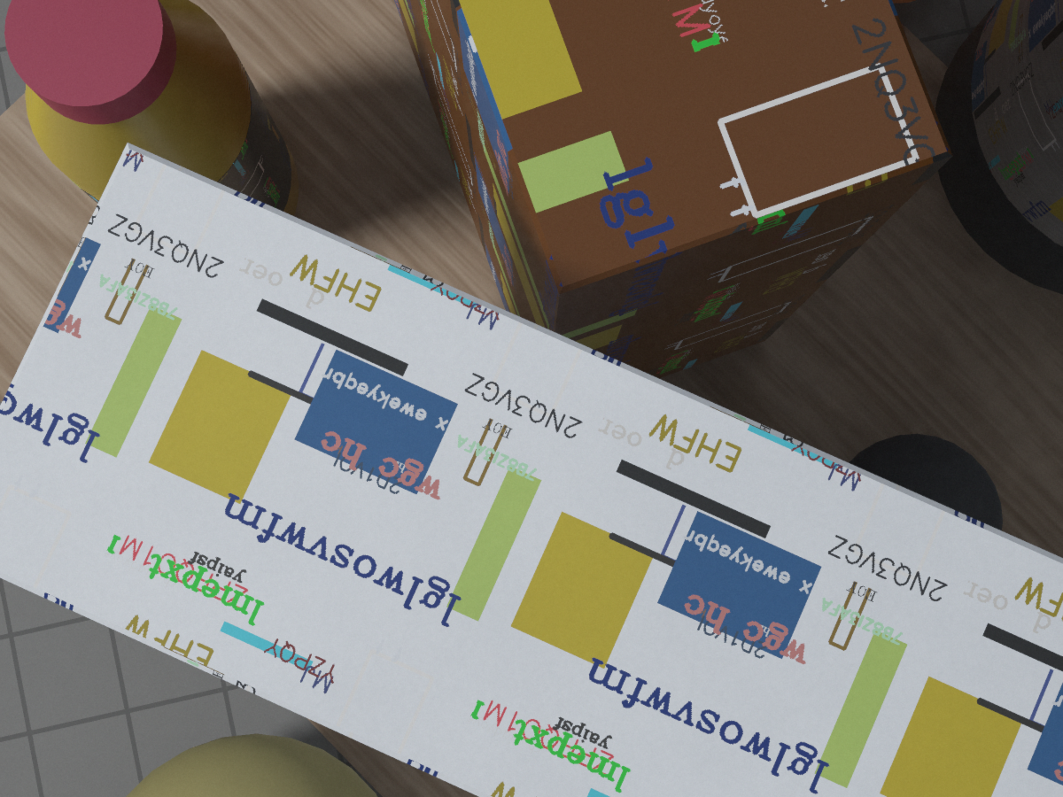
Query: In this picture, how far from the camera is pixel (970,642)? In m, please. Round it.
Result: Approximately 0.22 m.
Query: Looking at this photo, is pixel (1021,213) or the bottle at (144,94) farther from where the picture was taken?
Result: Pixel (1021,213).
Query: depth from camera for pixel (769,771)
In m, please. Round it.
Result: Approximately 0.22 m.
